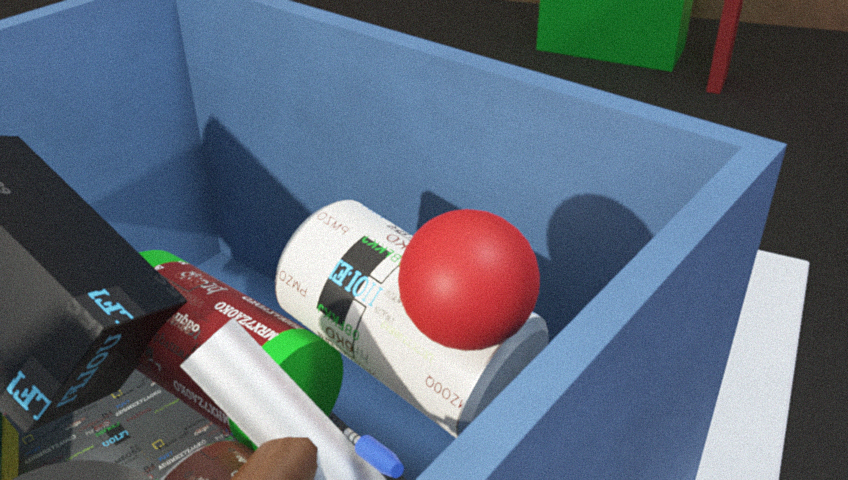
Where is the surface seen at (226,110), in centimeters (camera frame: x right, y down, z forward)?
(-13.3, -8.8, 56.6)

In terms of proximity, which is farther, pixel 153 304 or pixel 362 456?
pixel 153 304

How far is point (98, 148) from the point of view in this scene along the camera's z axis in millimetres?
537

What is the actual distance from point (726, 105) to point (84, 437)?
7.686 ft

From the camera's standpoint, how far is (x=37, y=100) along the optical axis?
49.3 cm

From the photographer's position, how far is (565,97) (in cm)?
38.8

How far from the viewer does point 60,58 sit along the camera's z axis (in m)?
0.49

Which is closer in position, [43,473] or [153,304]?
[43,473]

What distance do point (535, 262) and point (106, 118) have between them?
33.3 cm

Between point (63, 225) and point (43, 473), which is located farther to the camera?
point (63, 225)

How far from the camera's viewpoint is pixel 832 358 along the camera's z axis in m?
1.59

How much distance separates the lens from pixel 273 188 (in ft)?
1.88

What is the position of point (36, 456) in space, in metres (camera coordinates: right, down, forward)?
(-0.217, 0.122, 0.470)

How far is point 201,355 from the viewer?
311 mm

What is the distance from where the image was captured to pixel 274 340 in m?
0.40

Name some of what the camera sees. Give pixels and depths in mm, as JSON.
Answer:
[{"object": "can", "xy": [372, 322], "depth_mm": 372}, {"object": "ball", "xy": [468, 280], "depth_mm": 308}]

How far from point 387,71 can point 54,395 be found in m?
0.23

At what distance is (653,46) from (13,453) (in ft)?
8.26
